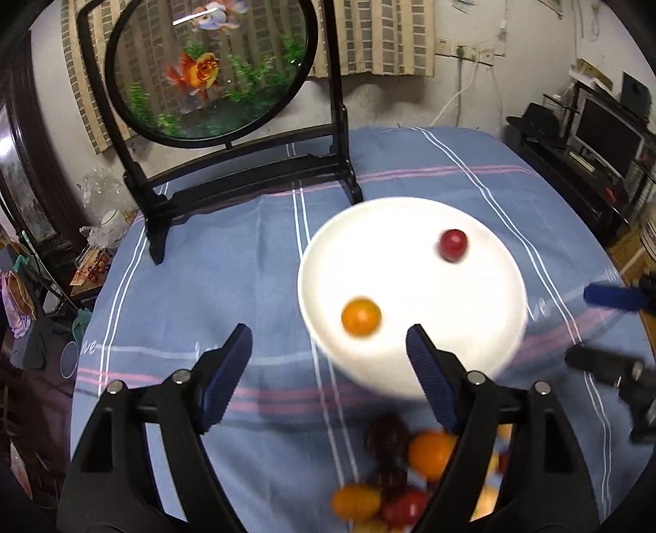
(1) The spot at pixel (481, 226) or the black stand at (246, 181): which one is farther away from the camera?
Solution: the black stand at (246, 181)
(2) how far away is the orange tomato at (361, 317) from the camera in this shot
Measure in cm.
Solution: roughly 21.6 cm
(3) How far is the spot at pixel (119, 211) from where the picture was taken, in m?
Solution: roughly 0.883 m
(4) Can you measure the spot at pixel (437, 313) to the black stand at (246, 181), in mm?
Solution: roughly 335 mm
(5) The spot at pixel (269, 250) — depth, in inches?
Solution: roughly 12.9 in
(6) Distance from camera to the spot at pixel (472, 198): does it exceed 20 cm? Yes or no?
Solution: yes
